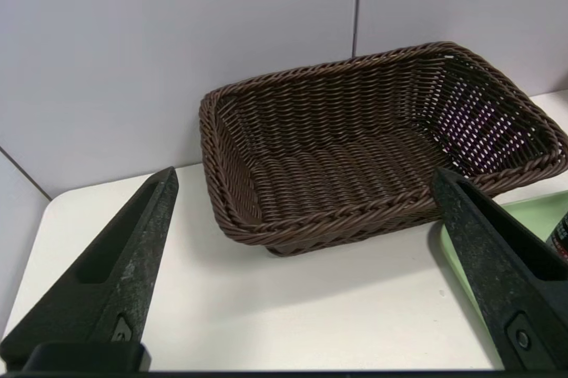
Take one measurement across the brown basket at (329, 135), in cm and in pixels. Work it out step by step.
Physical size ≈ 29.9 cm
Edge pixels: (206, 180), (539, 109)
Size in the image = √((539 - 206)² + (180 - 109)²) = 340 px
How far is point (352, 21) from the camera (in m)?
0.344
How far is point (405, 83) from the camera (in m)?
0.392
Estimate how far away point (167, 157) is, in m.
0.428
